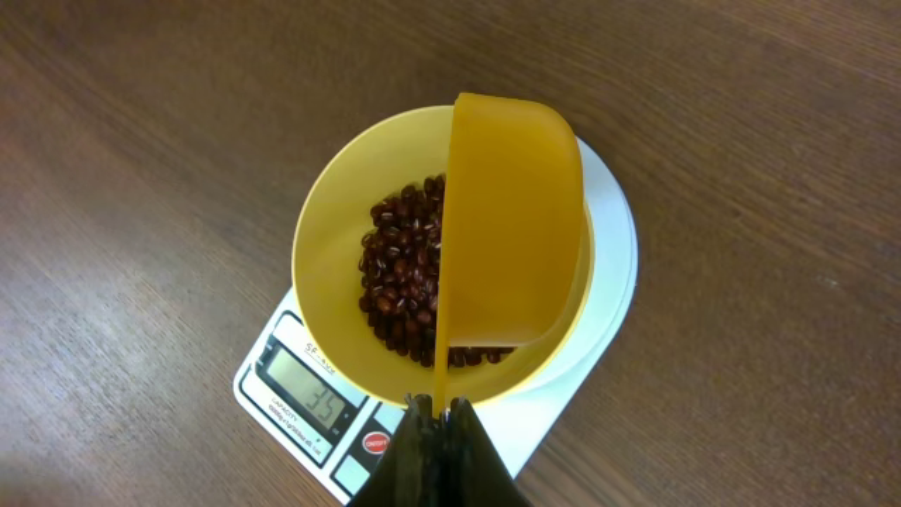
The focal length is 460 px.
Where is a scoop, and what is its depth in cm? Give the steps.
Position in the image: (511, 226)
Endpoints: (442, 253), (575, 265)
Span in pixels = √((575 - 442)² + (265 - 253)²) = 134 px
True span ≈ 3.1 cm
Distance from the camera = focal length · true span / span in pixels = 460 · 3.1 / 134 = 10.6 cm
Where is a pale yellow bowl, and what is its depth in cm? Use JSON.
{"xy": [396, 154], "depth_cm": 20.7}
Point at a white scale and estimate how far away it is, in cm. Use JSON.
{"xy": [332, 424], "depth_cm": 23.9}
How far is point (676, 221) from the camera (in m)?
0.241
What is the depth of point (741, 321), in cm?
22.5
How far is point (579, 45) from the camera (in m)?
0.273
